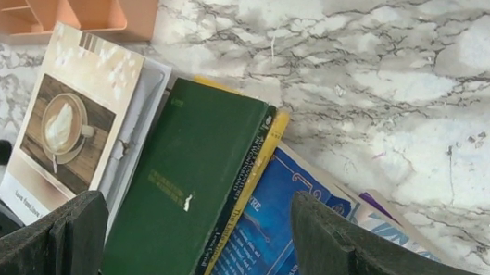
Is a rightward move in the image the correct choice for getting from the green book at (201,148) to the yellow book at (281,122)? Yes
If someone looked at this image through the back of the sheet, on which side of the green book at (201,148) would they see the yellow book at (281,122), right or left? Left
